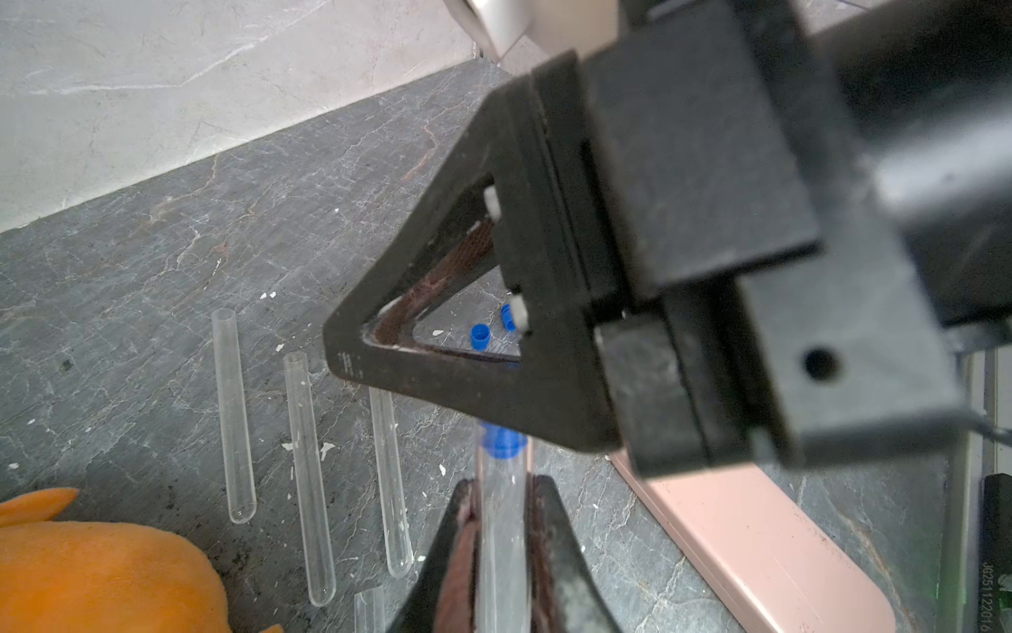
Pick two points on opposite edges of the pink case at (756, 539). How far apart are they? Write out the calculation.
Real size ~ 7.1 cm
Edges: (710, 585), (794, 503)
Apparent size = sqrt((794 - 710)**2 + (585 - 503)**2) = 117 px
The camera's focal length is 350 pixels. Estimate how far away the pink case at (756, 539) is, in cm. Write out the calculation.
Distance = focal length * real size / apparent size = 350 * 7.1 / 117 = 21.2 cm
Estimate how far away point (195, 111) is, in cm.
38.3
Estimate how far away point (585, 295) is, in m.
0.061
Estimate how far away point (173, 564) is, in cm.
17.8
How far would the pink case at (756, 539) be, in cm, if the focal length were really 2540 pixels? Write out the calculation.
Distance = focal length * real size / apparent size = 2540 * 7.1 / 117 = 154.1 cm
